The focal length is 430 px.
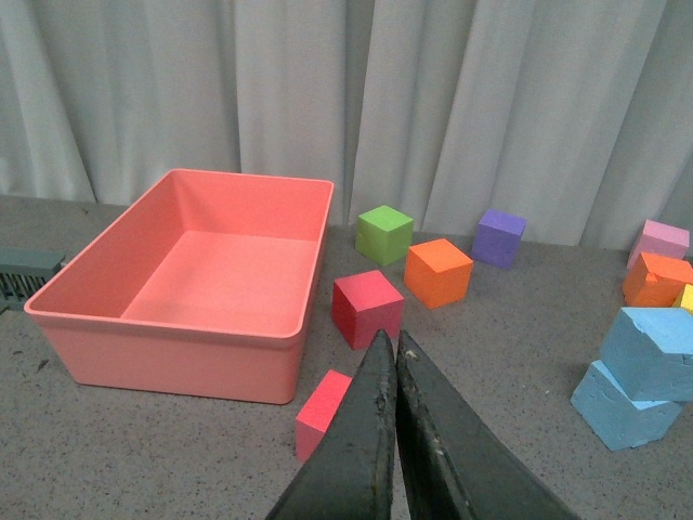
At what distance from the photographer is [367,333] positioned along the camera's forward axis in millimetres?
482

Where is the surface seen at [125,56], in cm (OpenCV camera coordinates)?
(-32.7, -31.0, 63.5)

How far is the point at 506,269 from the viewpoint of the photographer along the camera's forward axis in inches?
25.80

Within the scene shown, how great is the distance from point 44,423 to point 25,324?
15.9 centimetres

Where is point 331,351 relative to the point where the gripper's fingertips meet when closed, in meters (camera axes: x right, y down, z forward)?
(-0.026, 0.077, 0.384)

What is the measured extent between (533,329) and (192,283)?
44.4 cm

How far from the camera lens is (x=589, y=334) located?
539 mm

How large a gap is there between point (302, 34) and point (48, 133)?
0.441m

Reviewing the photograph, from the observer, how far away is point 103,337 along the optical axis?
0.372m

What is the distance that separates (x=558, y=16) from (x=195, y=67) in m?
0.507

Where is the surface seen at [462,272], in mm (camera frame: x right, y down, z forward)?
(149, 8, 550)

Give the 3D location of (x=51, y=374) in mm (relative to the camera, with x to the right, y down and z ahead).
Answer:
(-300, 110, 437)

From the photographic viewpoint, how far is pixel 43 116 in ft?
2.194

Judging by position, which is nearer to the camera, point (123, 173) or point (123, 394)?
point (123, 394)

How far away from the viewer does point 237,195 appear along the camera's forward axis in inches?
25.57

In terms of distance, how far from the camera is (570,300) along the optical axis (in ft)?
1.962

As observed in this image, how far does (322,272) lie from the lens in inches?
24.43

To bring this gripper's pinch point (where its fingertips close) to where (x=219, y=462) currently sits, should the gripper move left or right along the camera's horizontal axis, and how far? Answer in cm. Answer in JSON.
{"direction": "left", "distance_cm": 11.9}

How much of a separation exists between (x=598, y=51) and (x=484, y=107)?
156 millimetres

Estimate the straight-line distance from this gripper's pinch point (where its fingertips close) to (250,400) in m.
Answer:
0.349

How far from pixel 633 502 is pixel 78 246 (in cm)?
74.2

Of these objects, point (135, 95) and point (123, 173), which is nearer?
point (135, 95)

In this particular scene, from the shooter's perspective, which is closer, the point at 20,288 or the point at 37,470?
the point at 37,470

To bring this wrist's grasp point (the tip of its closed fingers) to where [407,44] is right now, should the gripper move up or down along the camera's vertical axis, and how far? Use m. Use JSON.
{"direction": "up", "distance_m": 0.321}

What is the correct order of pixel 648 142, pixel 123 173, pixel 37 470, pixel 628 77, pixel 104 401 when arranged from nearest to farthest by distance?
pixel 37 470
pixel 104 401
pixel 628 77
pixel 648 142
pixel 123 173

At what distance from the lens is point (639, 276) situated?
58.0 cm

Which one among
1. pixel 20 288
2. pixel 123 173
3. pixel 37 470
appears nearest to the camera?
pixel 37 470
